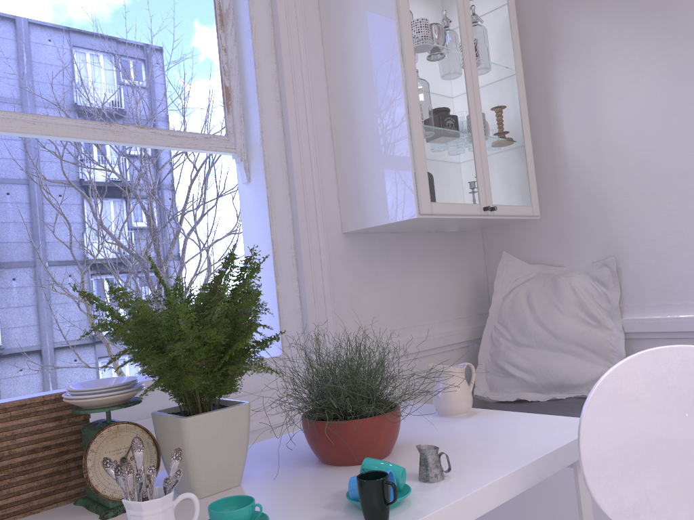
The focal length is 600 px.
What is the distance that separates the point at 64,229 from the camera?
4853 mm

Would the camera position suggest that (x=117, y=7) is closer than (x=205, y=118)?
Yes

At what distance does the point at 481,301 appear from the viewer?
293 centimetres

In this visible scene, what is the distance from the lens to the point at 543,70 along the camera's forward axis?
8.91 feet

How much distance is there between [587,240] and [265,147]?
56.5 inches

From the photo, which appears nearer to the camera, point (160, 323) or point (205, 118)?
point (160, 323)

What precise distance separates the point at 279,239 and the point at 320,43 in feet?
2.67

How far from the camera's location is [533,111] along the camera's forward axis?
2760 mm

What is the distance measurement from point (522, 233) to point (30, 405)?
220cm

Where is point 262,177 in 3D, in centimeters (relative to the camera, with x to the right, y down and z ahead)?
(-31, -30, 218)

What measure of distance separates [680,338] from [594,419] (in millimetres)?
1495

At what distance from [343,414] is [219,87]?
1373 mm

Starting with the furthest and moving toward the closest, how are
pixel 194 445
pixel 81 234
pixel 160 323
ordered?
pixel 81 234 > pixel 194 445 > pixel 160 323

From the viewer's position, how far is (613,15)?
8.14 ft

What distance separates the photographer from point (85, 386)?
1312mm

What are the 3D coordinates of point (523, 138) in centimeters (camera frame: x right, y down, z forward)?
(76, -52, 259)

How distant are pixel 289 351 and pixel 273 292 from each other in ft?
0.72

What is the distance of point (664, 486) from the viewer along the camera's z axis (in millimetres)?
1128

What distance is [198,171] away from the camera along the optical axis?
3.44 m

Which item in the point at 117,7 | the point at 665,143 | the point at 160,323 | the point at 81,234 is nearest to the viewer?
the point at 160,323

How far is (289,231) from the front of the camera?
2214mm

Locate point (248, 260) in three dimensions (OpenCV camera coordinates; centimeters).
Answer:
(-21, 0, 127)

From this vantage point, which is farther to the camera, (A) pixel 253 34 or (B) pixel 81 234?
(B) pixel 81 234
